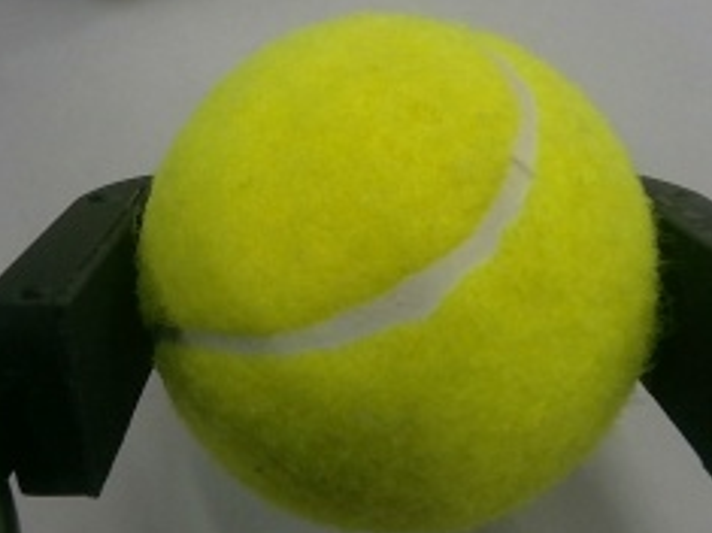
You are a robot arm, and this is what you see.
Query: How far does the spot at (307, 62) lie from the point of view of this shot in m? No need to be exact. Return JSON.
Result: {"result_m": 0.08}
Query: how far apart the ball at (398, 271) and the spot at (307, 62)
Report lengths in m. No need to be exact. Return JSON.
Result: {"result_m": 0.03}
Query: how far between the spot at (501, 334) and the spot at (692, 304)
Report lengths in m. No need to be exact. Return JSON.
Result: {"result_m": 0.03}
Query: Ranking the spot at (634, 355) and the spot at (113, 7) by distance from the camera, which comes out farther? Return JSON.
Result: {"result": "spot at (113, 7)"}
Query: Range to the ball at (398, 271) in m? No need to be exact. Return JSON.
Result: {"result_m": 0.07}
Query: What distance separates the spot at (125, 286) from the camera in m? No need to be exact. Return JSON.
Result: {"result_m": 0.09}
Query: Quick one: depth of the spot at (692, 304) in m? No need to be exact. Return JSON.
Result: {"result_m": 0.08}
